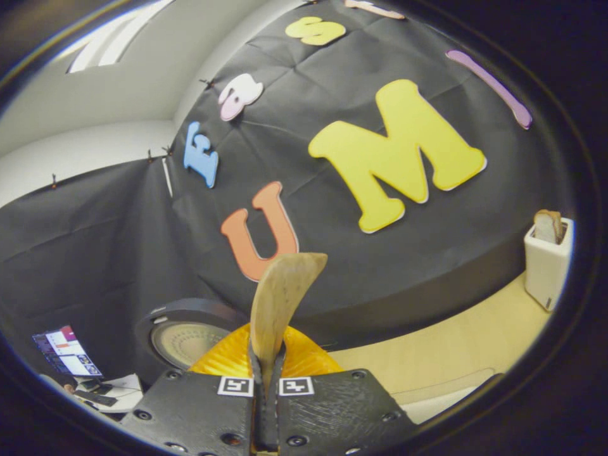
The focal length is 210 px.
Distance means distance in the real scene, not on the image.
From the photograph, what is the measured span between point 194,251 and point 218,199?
31.7 centimetres

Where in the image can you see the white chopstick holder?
(547,266)

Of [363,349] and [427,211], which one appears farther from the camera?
[363,349]

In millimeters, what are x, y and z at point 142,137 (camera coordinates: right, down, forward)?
(-1602, -1162, 1504)

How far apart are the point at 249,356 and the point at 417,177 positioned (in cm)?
47.6

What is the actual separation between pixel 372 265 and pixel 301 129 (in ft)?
1.481

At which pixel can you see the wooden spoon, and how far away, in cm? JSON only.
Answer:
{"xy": [280, 304], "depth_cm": 9.5}

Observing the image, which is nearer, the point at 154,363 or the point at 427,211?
the point at 427,211

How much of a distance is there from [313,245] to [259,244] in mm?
207

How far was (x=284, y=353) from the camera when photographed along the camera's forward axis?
9.1 centimetres

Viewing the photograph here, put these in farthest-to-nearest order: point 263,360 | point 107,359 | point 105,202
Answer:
point 105,202 > point 107,359 > point 263,360

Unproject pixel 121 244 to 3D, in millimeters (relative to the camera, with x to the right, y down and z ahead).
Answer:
(-878, 69, 728)

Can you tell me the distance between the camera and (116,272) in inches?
26.69

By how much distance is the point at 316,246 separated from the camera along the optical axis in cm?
57.6

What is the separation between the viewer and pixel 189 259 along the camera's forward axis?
87.8 centimetres

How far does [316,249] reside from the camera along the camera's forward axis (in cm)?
57.5

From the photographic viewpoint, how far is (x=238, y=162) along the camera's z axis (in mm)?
694

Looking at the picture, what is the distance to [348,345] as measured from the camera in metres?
0.579

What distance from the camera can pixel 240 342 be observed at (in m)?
0.098
